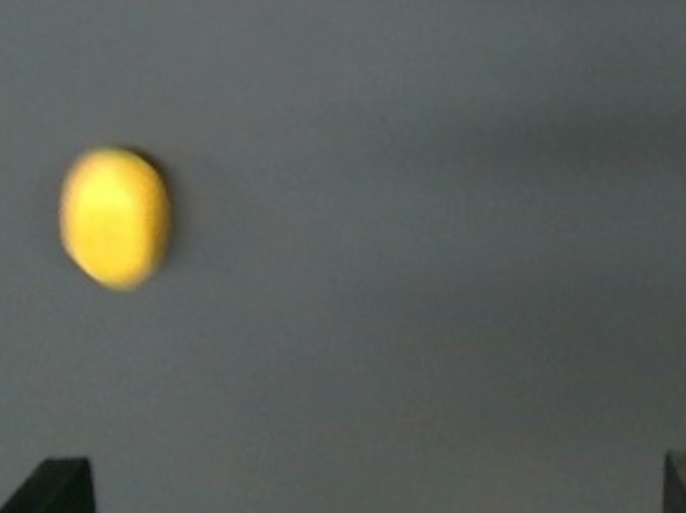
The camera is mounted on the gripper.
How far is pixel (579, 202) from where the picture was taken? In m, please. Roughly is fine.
0.57m.
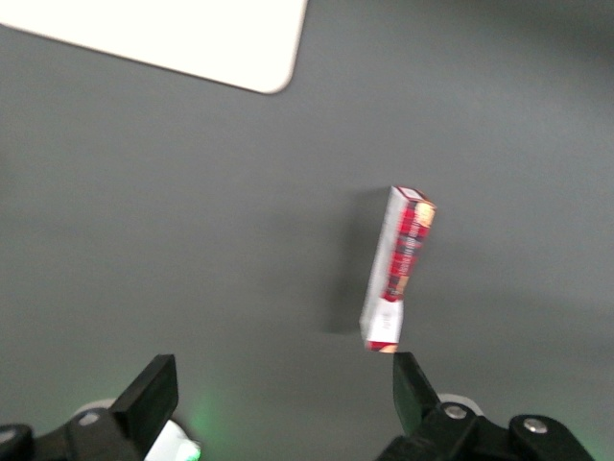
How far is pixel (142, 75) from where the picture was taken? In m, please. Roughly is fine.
0.50m.
